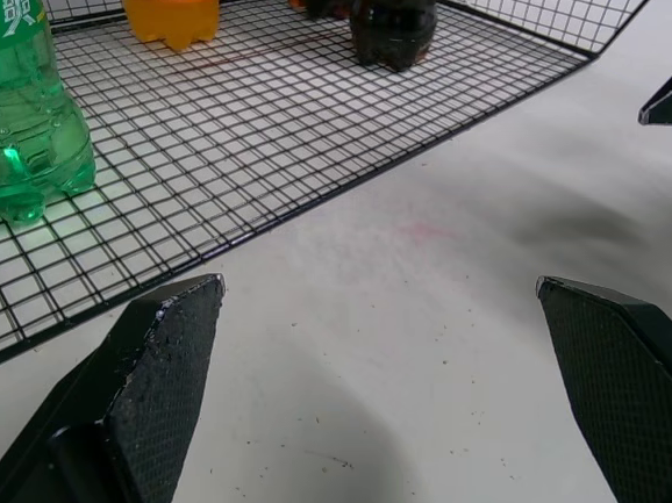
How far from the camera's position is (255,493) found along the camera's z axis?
12.2 centimetres

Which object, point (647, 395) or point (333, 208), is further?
point (333, 208)

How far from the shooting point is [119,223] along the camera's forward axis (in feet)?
0.645

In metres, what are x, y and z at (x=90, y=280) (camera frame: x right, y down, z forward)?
(-0.093, 0.011, 0.172)

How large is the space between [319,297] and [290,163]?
89 mm

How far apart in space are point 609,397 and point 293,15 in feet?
1.280

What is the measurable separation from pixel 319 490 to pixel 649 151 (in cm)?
27.4

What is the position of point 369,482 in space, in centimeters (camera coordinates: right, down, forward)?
(0.9, 6.5, 12.7)

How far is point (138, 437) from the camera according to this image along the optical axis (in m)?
0.064

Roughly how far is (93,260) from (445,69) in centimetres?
27.1

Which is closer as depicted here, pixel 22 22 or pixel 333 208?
pixel 22 22

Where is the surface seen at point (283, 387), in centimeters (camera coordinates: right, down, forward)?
(-1.7, 4.4, 14.6)

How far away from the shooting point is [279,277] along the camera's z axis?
0.589 feet

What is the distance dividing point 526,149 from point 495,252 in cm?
9.6

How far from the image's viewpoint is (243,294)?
0.172 metres

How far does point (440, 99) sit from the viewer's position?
0.298m

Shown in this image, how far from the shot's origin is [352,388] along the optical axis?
14.8 centimetres

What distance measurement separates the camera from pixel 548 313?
0.101m

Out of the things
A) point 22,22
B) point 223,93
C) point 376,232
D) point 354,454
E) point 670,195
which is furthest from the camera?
point 223,93

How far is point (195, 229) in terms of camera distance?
0.197 m

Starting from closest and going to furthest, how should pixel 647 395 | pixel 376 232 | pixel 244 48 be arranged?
pixel 647 395 < pixel 376 232 < pixel 244 48

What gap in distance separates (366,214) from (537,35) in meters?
0.289
